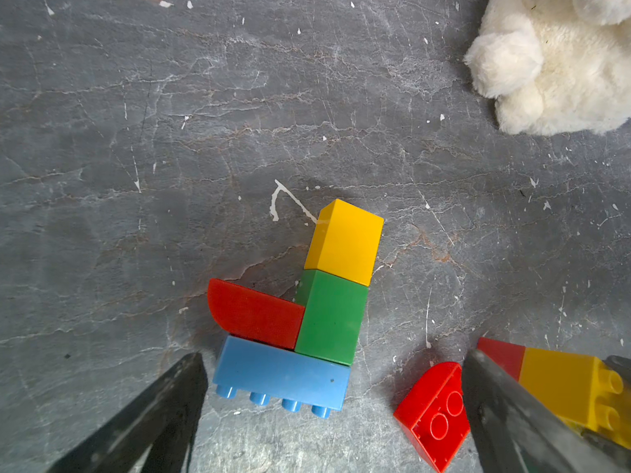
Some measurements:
**to point at the blue brick at (280, 375) how must the gripper move in left right and up down
(Unit: centimetres) Roughly is fine. Don't use digits.**
Left two centimetres and down three centimetres

**Fingertip proximity: the green brick at (329, 333) or the upturned red brick at (433, 415)?**
The green brick

**Is the separation between the yellow brick at (345, 242) and the tool tip below 4.3 centimetres? True or false?**
False

**What's the fingertip-to-target distance if the target is the curved red brick at (254, 314)? (Unit: centimetres) Roughly is fine. Don't use digits.**
Five centimetres

**How far are you from the lego at (323, 304)? Measure from the fingertips. (Unit: centimetres) Roughly is fine. Don't use digits.**
Five centimetres

